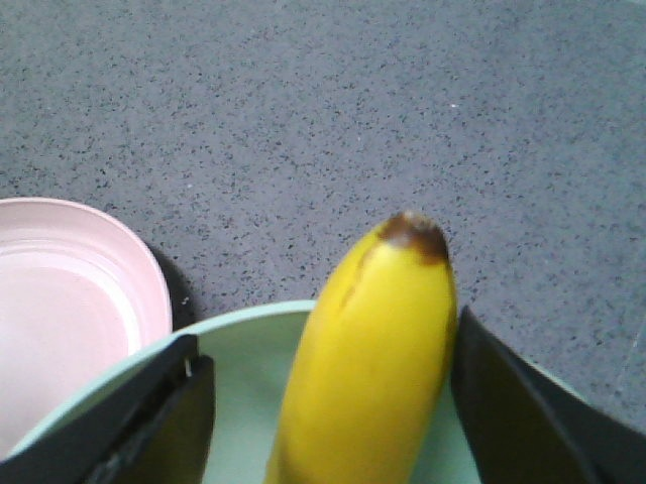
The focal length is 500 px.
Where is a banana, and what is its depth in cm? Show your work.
Position in the image: (375, 347)
Opposite edges: (302, 336), (443, 381)
Size in the image = sqrt((443 - 302)^2 + (381 - 336)^2) = 148 px
Actual size ≈ 3.4 cm
Depth = focal length * actual size / size in the image = 500 * 3.4 / 148 = 11.5 cm
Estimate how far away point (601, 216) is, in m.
0.293
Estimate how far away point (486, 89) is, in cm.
36.5
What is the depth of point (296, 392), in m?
0.114
